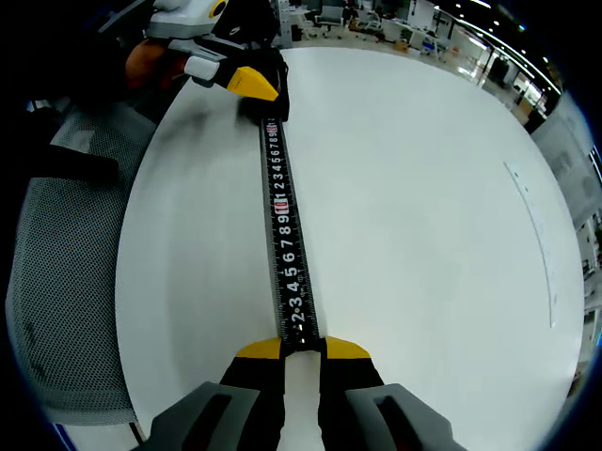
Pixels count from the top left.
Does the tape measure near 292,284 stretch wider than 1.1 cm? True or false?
true
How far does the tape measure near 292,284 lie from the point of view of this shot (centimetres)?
Roughly 12.0 cm from the viewpoint.
